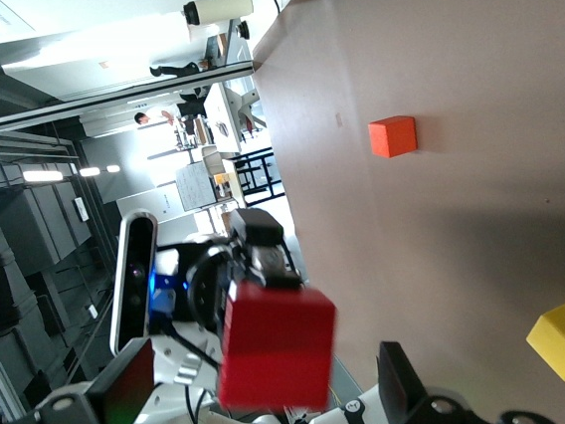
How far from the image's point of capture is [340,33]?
684mm

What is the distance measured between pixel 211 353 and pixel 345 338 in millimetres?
1078

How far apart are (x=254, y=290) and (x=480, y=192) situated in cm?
35.8

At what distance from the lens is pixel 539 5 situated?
32.1 cm

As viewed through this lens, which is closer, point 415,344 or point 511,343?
point 511,343

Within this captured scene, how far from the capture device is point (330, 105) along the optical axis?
829mm

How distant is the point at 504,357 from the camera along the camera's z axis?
20.11 inches

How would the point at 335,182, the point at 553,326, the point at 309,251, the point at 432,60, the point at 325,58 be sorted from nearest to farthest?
1. the point at 553,326
2. the point at 432,60
3. the point at 325,58
4. the point at 335,182
5. the point at 309,251

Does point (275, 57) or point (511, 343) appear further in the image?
point (275, 57)

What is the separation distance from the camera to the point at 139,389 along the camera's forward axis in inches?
5.48

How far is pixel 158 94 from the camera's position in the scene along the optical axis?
132.9cm

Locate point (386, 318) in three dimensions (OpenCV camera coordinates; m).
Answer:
(0.243, 0.249, 0.890)

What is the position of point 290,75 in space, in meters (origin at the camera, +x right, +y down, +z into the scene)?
(0.023, -0.365, 1.021)

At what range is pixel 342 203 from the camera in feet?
3.075

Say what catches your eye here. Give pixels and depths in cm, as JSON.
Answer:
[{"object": "red block", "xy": [276, 348], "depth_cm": 21.6}]

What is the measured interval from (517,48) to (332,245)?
818 millimetres

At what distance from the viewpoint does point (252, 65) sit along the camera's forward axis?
137.5cm

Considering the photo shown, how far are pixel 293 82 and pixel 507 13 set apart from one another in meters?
0.702
